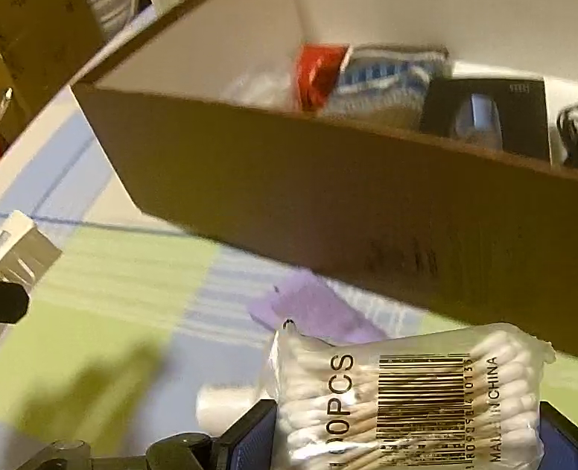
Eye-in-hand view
**Which object lies further away from the lens, the spot at pixel 223,85 or the spot at pixel 258,336? Answer in a sentence.**
The farther one is the spot at pixel 223,85.

**Which object lies further away from the lens, the spot at pixel 447,147 or the spot at pixel 312,353? Answer in a sentence.**
The farther one is the spot at pixel 447,147.

**Which object lies further away from the lens, the spot at pixel 123,152 or the spot at pixel 60,219? Answer in a sentence.**
The farther one is the spot at pixel 60,219.

